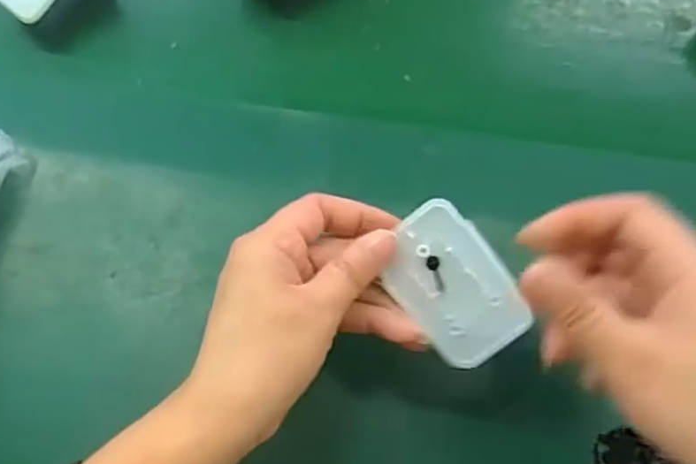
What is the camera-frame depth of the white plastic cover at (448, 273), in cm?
29.4
